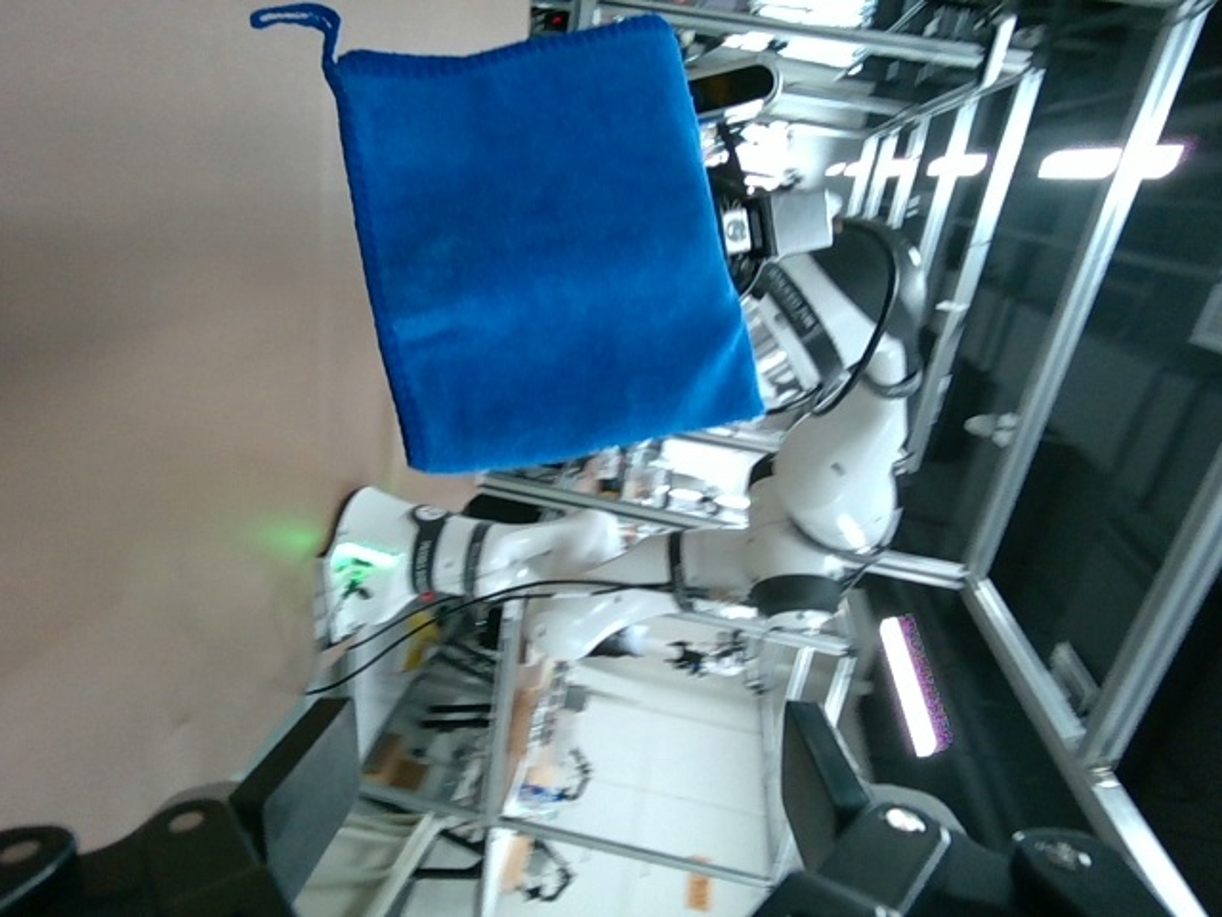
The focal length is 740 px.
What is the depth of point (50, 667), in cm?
56.5
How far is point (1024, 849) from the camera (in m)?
0.100
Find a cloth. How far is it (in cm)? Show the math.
Pixel: (558, 316)
Endpoints: (470, 56), (567, 458)
Span in pixels = sqrt((567 - 470)**2 + (458 - 56)**2) = 414 px
Physical span ~ 9.8 cm
Depth = focal length * physical span / span in pixels = 740 * 9.8 / 414 = 17.5 cm
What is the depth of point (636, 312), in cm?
17.9
